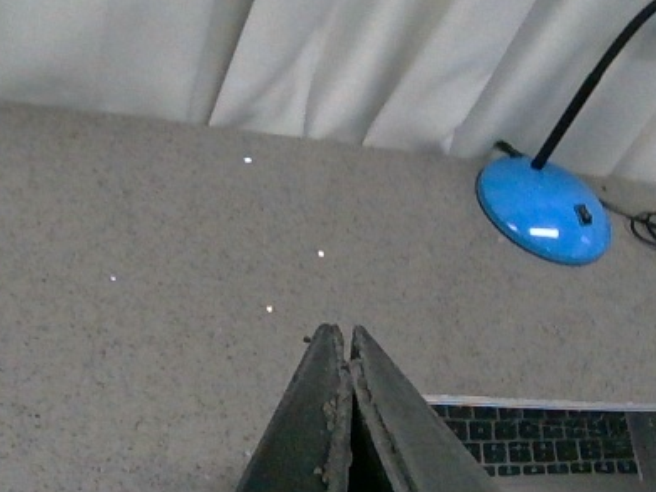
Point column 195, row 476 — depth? Maybe 39.3 cm.
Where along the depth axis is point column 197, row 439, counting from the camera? Estimated at 40.9 cm.
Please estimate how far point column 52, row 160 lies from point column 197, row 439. Best guess: 26.1 cm.
